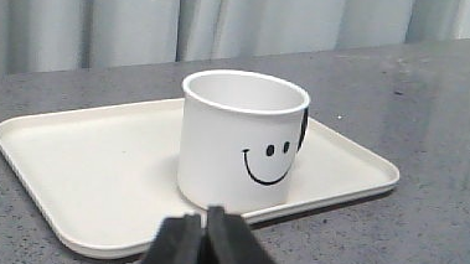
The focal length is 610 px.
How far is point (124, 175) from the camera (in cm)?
49.0
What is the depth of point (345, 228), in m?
0.46
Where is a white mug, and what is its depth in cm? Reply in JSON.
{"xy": [243, 122], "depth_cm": 40.8}
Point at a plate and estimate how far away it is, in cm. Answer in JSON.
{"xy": [94, 166], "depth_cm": 49.8}
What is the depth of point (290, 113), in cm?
41.5
